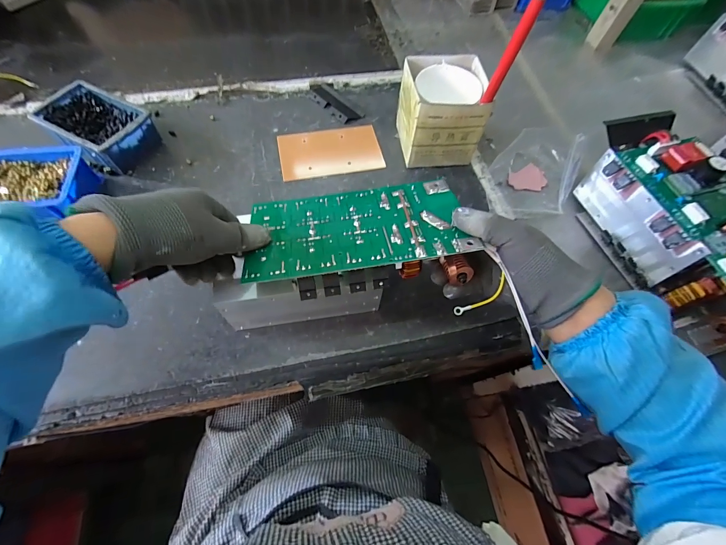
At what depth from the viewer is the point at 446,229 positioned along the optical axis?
315mm

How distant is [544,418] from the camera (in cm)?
66.1

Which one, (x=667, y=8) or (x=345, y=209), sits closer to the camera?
(x=345, y=209)

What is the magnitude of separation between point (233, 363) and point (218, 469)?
0.186 metres

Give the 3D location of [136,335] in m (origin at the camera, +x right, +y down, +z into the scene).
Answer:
(-0.257, 0.071, 0.360)

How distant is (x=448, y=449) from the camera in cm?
104.1

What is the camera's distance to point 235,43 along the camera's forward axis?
65.9 cm

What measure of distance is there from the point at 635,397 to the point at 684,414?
3.7 cm

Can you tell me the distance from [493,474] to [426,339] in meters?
0.799

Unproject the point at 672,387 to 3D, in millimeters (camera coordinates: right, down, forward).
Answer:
(253, 94, 259)

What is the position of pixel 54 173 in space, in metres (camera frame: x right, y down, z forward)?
(-0.399, -0.128, 0.411)

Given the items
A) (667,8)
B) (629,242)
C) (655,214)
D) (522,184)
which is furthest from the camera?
(667,8)

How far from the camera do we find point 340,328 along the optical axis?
1.250 ft

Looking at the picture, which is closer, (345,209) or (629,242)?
(345,209)

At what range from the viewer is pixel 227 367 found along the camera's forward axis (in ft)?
1.153

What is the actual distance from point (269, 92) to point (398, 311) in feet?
1.567

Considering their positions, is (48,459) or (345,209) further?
(48,459)

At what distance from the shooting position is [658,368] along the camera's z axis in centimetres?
25.6

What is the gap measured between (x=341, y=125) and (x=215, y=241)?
382 mm

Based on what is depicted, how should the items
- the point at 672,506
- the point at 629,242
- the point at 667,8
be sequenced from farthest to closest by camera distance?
1. the point at 667,8
2. the point at 629,242
3. the point at 672,506

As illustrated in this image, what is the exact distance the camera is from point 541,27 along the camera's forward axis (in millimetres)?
814

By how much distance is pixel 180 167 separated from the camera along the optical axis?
19.26 inches

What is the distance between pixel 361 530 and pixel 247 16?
1114 mm
